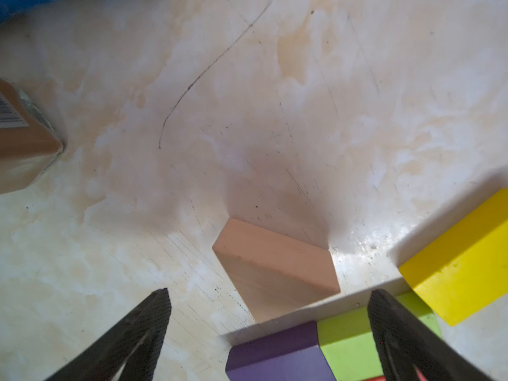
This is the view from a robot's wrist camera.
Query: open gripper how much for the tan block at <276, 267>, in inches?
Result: 1.8
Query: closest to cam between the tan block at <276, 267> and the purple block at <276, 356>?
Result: tan block
